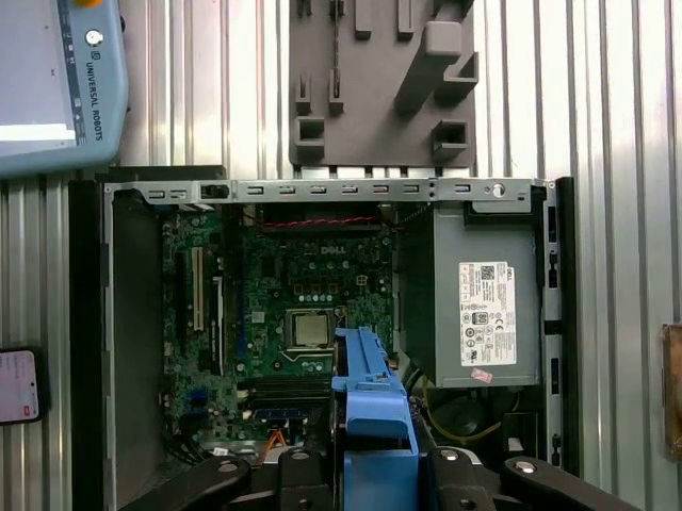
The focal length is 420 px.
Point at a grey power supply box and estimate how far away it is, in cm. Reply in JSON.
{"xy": [485, 309], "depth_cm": 31.6}
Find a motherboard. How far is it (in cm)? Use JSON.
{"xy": [304, 309], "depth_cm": 44.5}
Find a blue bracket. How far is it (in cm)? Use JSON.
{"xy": [368, 405], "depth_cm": 13.2}
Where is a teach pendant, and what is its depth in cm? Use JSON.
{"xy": [53, 75], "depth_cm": 42.2}
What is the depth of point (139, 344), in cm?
35.7
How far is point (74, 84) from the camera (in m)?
0.423
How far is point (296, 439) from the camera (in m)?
0.434
